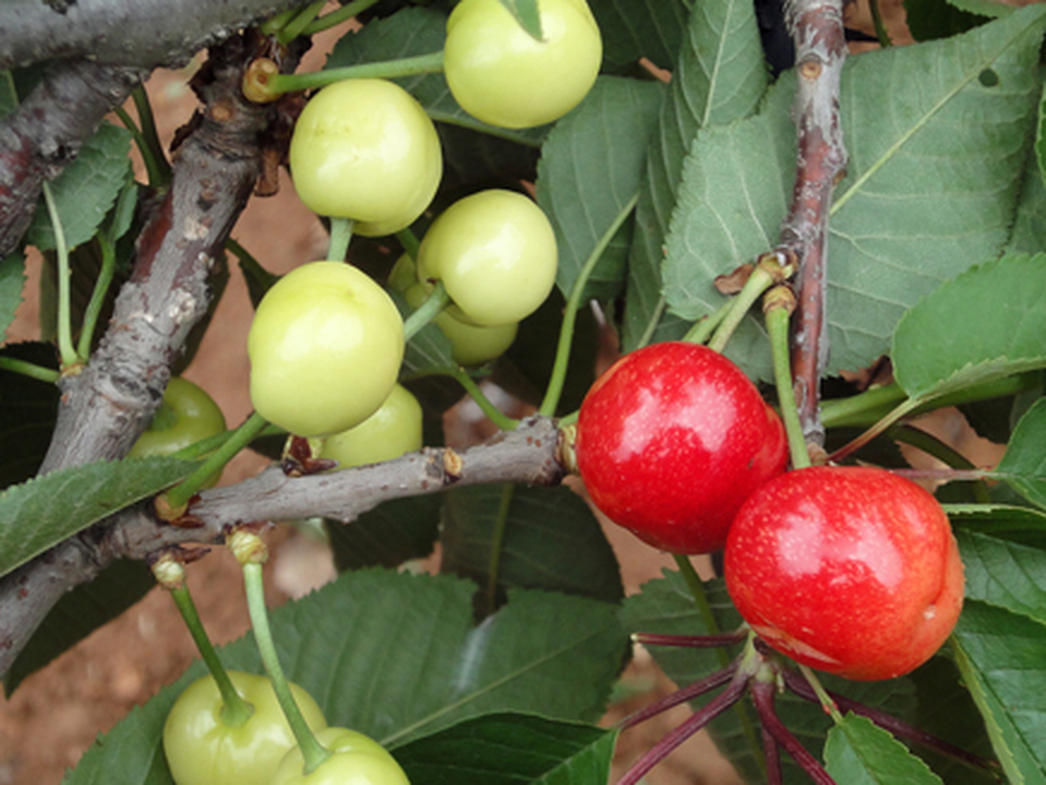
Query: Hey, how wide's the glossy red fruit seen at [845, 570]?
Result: 0.022 metres
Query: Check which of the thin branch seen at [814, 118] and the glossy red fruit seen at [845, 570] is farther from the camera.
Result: the thin branch
